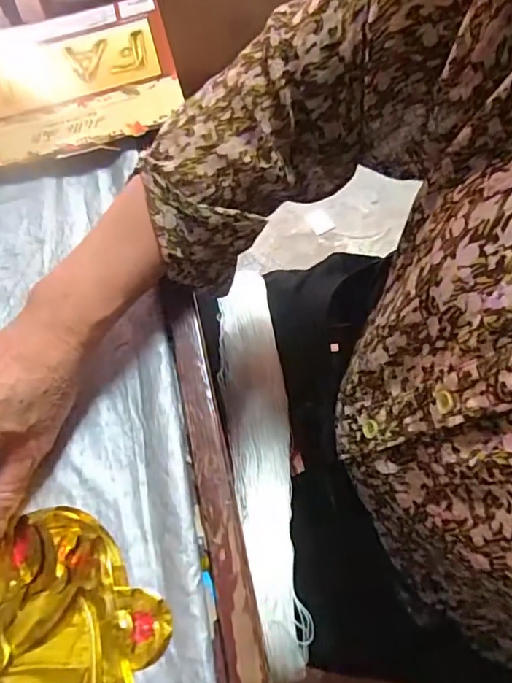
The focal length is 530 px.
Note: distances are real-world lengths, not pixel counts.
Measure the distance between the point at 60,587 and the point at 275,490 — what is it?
9.65 inches

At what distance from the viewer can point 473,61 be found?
234mm

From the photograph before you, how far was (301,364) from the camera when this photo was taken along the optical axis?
1.792 ft

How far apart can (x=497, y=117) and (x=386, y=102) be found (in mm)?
78

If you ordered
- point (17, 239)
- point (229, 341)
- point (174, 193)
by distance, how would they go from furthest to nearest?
point (229, 341)
point (17, 239)
point (174, 193)

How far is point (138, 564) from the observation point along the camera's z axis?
324 millimetres

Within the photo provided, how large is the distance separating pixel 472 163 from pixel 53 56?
0.404m

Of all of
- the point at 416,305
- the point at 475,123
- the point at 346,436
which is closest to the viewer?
the point at 475,123

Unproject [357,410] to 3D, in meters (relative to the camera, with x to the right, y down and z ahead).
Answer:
(0.066, 0.044, 0.342)

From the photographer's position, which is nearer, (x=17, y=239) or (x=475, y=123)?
(x=475, y=123)

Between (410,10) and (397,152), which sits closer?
(410,10)

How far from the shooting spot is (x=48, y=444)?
0.325m

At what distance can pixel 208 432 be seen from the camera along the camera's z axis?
0.339 metres

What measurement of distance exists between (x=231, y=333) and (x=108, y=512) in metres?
0.251

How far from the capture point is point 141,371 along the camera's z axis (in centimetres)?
36.6

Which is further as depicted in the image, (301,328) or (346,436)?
(301,328)

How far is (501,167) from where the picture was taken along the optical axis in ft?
0.780

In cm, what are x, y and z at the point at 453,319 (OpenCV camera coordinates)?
(9.7, -1.2, 25.7)

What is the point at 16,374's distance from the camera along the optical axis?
0.300 meters

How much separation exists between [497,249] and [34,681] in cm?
32.7

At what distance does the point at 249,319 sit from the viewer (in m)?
0.551

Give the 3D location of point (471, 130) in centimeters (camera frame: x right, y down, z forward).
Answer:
(10.2, -10.0, 24.3)

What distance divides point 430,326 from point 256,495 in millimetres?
304
